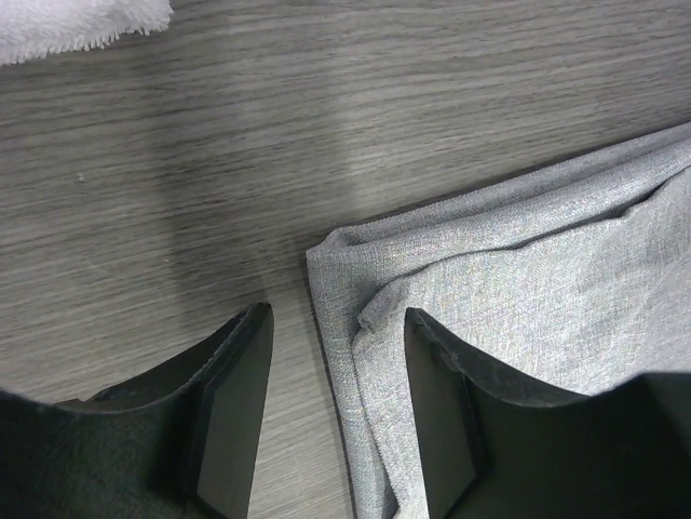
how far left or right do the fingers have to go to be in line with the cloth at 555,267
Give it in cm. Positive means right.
9.7
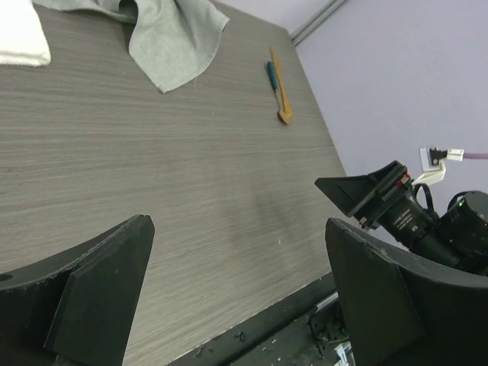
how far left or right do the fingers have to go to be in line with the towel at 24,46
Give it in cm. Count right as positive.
-27.2
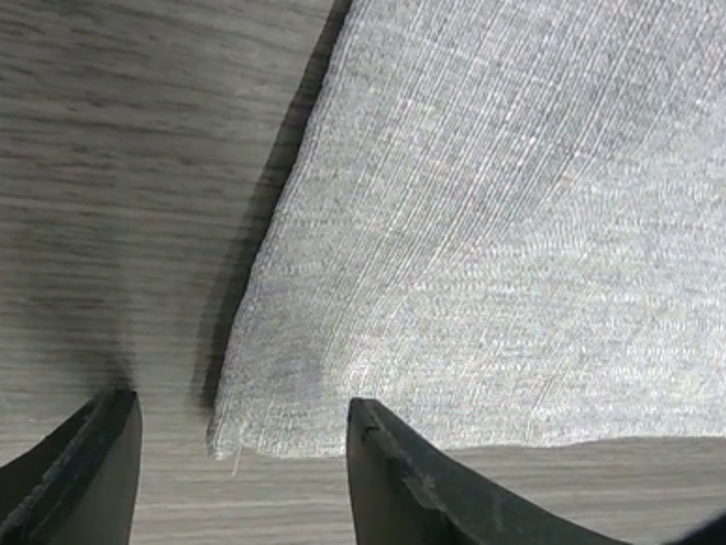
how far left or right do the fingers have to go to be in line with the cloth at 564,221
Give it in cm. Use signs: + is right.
6.8
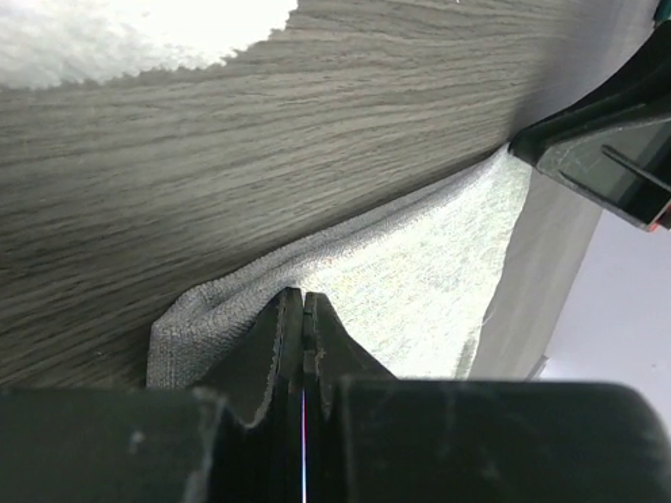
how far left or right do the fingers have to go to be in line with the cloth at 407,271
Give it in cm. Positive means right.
4.3
